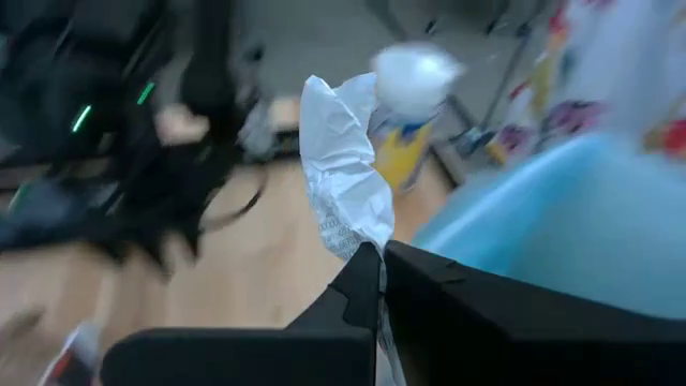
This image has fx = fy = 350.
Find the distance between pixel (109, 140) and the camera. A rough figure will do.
Approximately 31 cm.
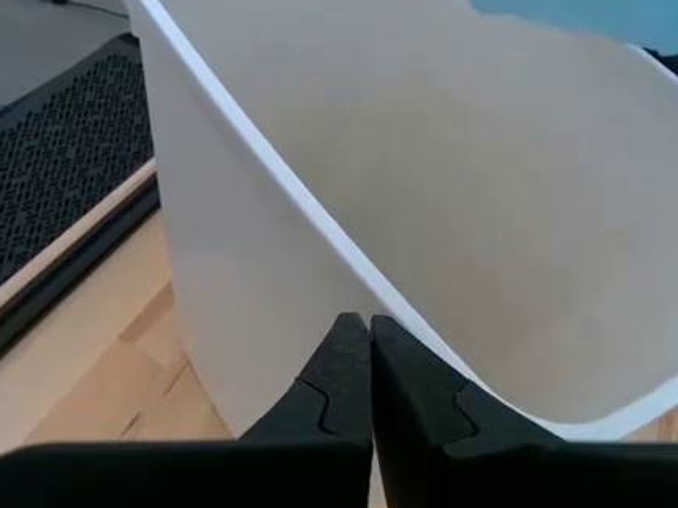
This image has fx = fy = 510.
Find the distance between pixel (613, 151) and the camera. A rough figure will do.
Approximately 23 cm.
